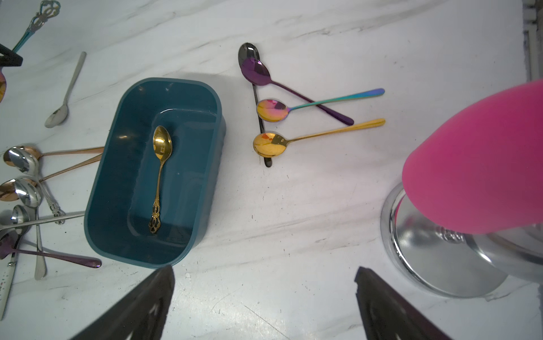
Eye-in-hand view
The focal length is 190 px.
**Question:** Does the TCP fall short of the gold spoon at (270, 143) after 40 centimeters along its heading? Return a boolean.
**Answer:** False

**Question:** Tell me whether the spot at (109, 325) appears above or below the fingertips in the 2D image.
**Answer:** Below

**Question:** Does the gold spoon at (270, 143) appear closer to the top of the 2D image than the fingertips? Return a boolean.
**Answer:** True

